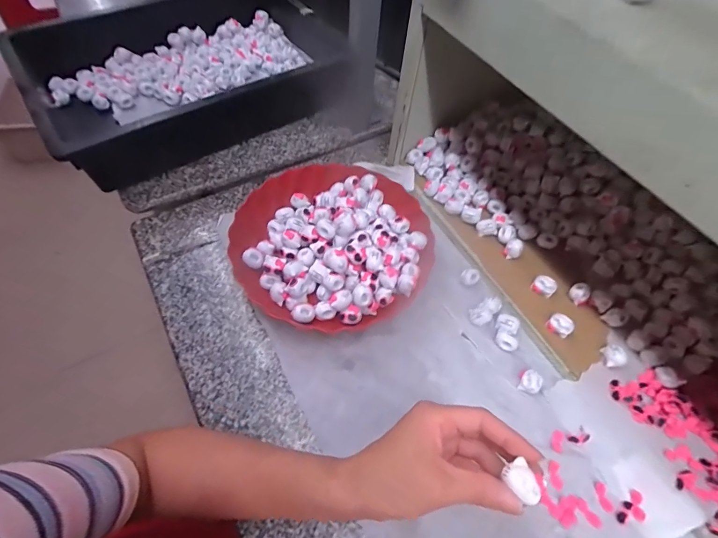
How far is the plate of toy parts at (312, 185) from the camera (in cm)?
46.7
